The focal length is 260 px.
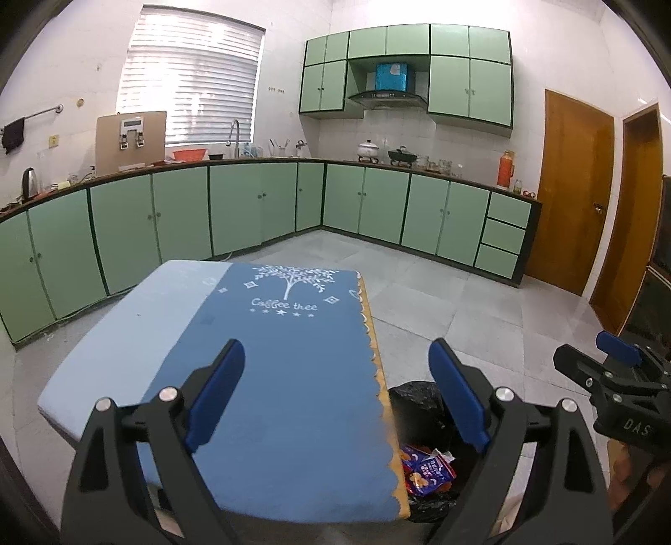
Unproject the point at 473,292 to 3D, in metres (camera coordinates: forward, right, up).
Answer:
(1.763, 1.024, -0.129)

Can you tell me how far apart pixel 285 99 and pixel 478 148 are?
220.5 centimetres

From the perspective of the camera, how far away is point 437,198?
2.094 metres

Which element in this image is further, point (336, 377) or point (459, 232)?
point (459, 232)

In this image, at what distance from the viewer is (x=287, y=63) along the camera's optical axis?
2205 millimetres

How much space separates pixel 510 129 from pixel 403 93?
1.054 meters

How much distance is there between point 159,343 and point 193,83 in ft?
7.762

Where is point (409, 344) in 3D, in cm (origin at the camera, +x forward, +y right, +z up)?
(121.1, 35.3, -33.9)

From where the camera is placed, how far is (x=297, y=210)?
247.7 centimetres

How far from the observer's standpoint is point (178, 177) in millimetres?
1370

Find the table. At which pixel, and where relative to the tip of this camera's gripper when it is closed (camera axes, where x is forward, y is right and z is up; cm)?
(300, 391), offset (18.5, -4.9, -11.9)

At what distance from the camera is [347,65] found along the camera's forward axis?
2.149 metres

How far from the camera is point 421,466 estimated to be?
19.35 inches

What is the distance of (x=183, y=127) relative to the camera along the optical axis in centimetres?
165.7

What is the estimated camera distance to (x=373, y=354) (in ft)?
1.318

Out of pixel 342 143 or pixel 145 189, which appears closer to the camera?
pixel 145 189

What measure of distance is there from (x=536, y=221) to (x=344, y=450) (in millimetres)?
2247

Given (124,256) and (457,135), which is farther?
(457,135)
